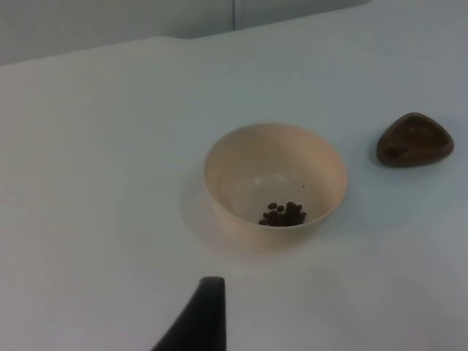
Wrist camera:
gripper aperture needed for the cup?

My estimate is 9.2 centimeters.

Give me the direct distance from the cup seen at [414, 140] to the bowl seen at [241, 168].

I'd say 22.6 centimeters.

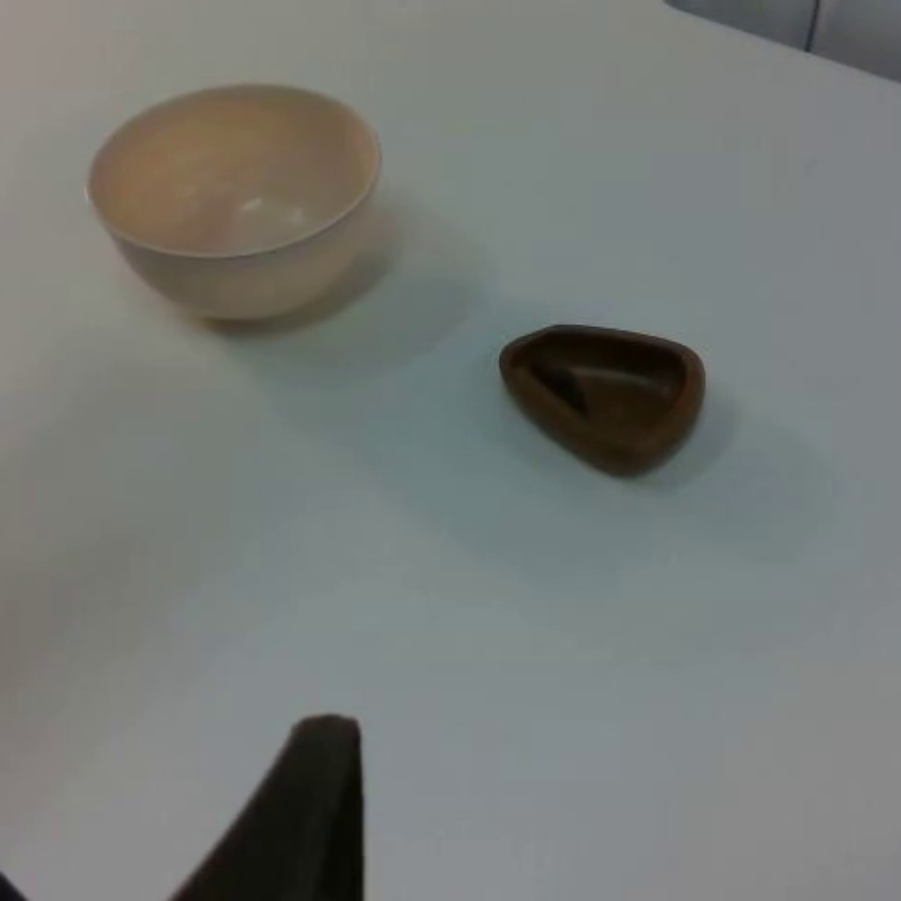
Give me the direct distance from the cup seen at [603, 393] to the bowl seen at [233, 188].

I'd say 24.5 centimeters.

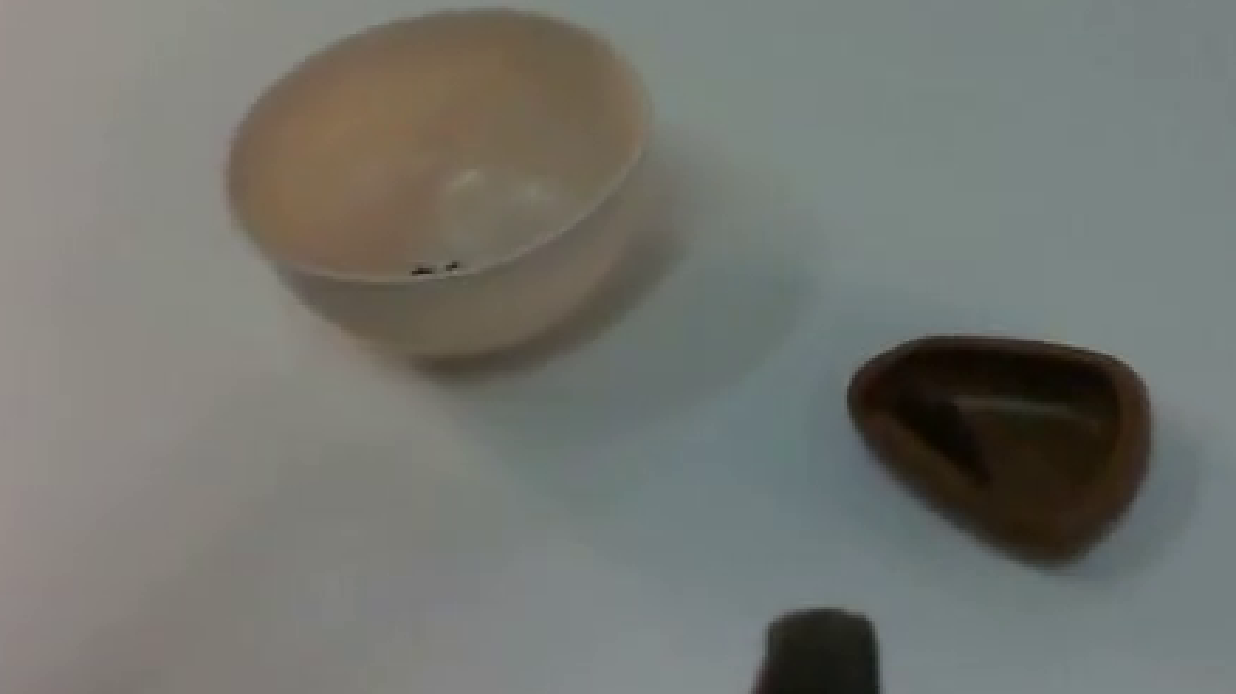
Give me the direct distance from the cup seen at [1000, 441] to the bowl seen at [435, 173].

I'd say 24.5 centimeters.

